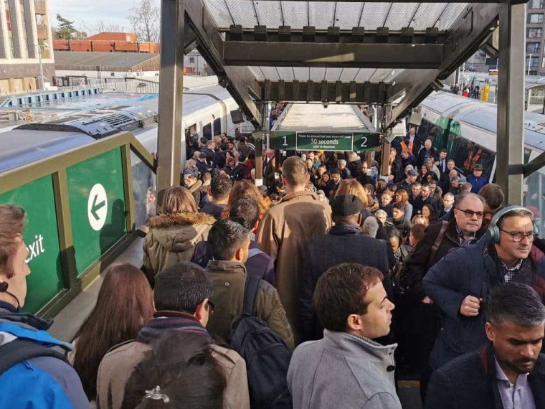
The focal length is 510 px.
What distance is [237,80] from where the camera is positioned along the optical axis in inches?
289

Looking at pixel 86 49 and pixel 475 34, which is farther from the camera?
pixel 86 49

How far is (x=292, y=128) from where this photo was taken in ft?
27.5

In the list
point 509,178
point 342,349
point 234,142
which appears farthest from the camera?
point 234,142

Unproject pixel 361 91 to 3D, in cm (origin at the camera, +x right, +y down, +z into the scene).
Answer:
(159, -202, 907)

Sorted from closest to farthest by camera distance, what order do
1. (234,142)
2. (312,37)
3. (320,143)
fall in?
(312,37), (320,143), (234,142)

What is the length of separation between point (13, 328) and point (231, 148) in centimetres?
1225

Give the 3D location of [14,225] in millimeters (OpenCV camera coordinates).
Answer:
(-830, 68, 1701)

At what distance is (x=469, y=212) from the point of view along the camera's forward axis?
3013 millimetres

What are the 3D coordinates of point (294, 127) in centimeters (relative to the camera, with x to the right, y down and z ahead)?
(37, -130, 858)

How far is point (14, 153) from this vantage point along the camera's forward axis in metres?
3.64

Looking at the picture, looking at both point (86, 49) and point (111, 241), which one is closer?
point (111, 241)

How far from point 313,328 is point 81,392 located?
1959 millimetres

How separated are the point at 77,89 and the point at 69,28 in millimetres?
57204

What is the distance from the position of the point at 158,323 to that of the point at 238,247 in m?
0.70

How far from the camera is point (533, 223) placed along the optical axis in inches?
97.7

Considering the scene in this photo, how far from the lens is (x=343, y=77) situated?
8.66 metres

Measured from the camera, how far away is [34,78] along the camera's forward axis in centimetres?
4174

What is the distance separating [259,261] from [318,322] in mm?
785

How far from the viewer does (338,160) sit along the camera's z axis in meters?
10.9

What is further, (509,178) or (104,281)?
(509,178)

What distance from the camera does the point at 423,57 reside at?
6.03m

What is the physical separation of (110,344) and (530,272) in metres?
2.03
